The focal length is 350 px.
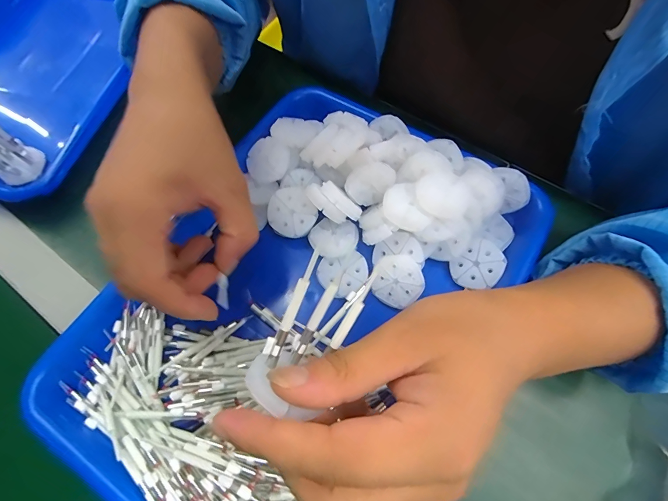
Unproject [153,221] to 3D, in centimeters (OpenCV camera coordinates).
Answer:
(-9.5, -1.5, 18.3)

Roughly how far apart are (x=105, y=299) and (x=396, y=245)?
0.698 feet

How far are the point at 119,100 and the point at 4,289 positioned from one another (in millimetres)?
375

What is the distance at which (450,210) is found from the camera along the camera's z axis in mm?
243

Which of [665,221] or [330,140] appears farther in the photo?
[330,140]

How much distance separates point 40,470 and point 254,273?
0.64m

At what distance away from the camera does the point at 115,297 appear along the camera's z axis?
0.25 metres

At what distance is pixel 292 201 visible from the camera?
273 millimetres

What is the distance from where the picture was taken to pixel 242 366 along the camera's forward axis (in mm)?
235

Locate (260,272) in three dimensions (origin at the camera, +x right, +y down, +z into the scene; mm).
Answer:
(-57, 17, 270)

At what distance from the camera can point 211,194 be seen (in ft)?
0.67

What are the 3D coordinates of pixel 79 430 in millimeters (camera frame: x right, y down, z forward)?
(-165, 117, 227)

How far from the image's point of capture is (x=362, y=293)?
255mm

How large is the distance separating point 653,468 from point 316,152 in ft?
1.00

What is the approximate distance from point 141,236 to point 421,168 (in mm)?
192

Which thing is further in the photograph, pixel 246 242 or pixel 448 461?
pixel 246 242

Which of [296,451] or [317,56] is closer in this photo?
[296,451]

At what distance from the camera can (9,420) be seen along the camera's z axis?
1.831 ft

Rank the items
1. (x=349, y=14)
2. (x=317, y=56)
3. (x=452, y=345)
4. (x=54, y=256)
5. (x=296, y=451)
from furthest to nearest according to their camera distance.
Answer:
(x=54, y=256)
(x=317, y=56)
(x=349, y=14)
(x=452, y=345)
(x=296, y=451)

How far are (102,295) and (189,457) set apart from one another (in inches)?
5.04

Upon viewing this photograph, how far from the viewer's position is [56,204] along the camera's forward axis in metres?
0.32

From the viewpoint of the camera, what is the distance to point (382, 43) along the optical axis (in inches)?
11.26

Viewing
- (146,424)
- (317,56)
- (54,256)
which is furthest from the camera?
(54,256)
